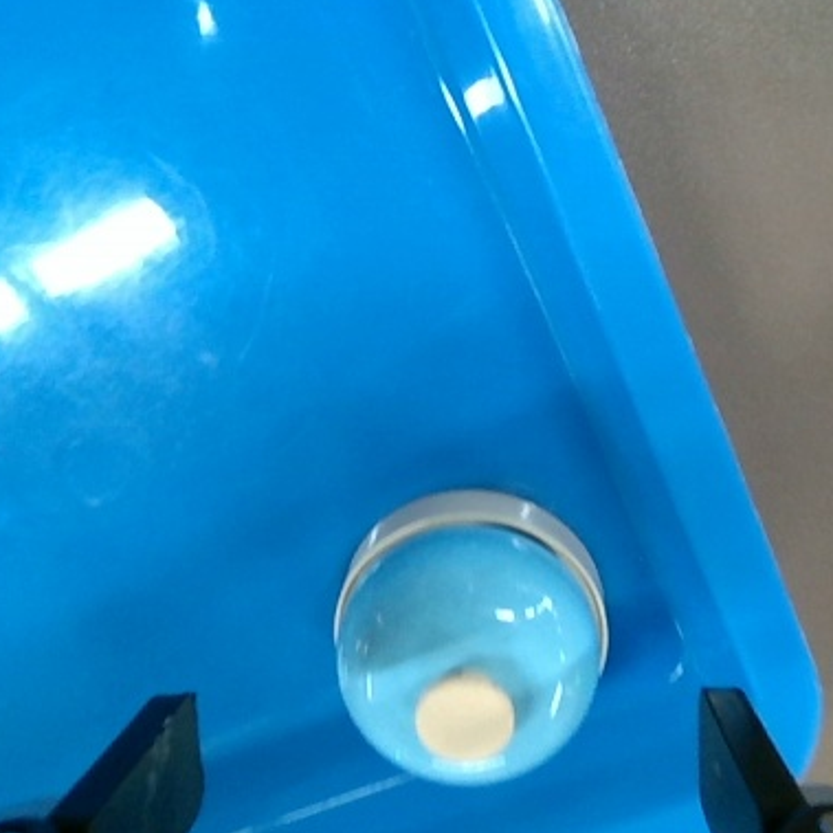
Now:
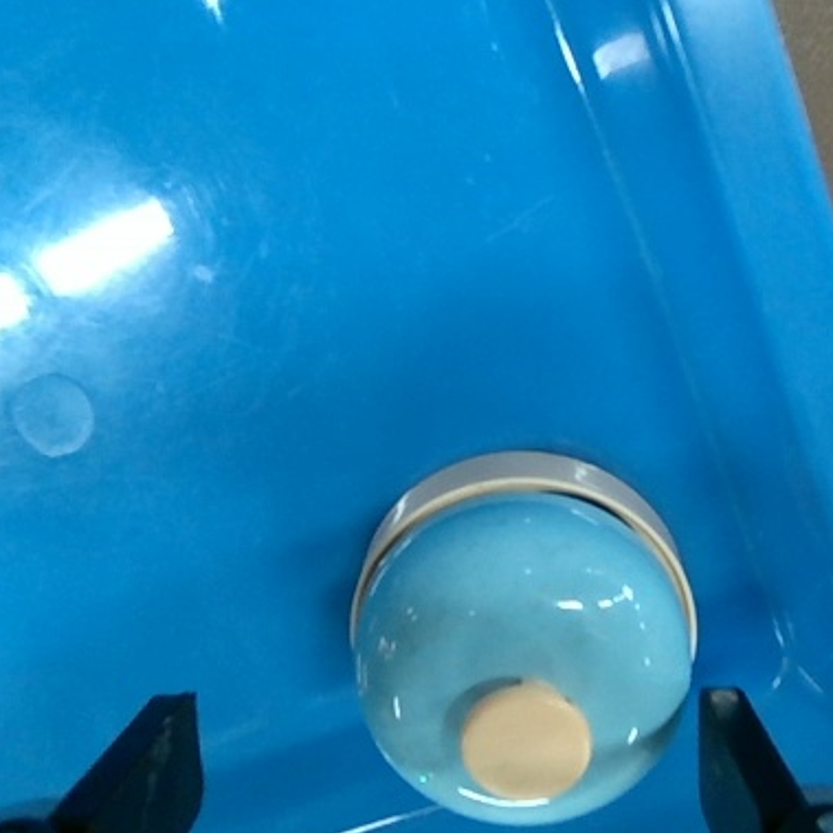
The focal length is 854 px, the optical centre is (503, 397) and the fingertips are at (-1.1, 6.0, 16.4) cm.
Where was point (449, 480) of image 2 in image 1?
[410, 513]
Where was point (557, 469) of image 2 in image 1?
[493, 504]
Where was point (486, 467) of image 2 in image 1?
[438, 503]
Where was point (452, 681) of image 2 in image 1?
[411, 673]
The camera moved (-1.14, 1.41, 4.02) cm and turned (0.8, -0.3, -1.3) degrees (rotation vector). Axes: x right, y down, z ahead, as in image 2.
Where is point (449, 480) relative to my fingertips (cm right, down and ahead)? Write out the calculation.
Same point in image 1: (410, 513)
Lens distortion: small
With the camera's turn undone = (410, 513) rotated by (-0.8, 0.3, 1.3) degrees = (412, 523)
Disparity in y = 523 − 480 = 43 px
Pixels from centre = 523 − 397 = 126 px
Depth = (focal length × move down − pixels from centre × move ahead) / disparity = (854 × 1.41 − 126 × 4.02) / 43 = (1204.14 − 506.52) / 43 = 697.62 / 43 = 16.2 cm
Right of the camera = (x − centre x) × depth / focal length = (449 − 503) × 16.2 / 854 = -1.0 cm
Down from the camera = (y − centre y) × depth / focal length = (480 − 397) × 16.2 / 854 = 1.6 cm
From the fingertips = (right, down, depth) − fingertips = (-1.0, 1.6, 16.2) − (-1.1, 6.0, 16.4) = (0.1, -4.4, -0.2) cm
If I closed now, would that point be between the fingertips? no
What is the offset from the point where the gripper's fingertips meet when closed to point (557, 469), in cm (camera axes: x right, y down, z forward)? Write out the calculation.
Same point in image 1: (493, 504)
Lens distortion: small
With the camera's turn undone = (493, 504) rotated by (-0.8, 0.3, 1.3) degrees = (495, 516)
Disparity in x = 495 − 557 = -62 px
Pixels from centre = 495 − 503 = -8 px
Depth = (focal length × move right − pixels from centre × move ahead) / disparity = (854 × (-1.14) − (-8) × 4.02) / (-62) = (-973.56 − (-32.16)) / (-62) = -941.4 / (-62) = 15.2 cm
Right of the camera = (x − centre x) × depth / focal length = (557 − 503) × 15.2 / 854 = 1.0 cm
Down from the camera = (y − centre y) × depth / focal length = (469 − 397) × 15.2 / 854 = 1.3 cm
From the fingertips = (right, down, depth) − fingertips = (1.0, 1.3, 15.2) − (-1.1, 6.0, 16.4) = (2.1, -4.7, -1.2) cm
If I closed now, would that point be between the fingertips? no
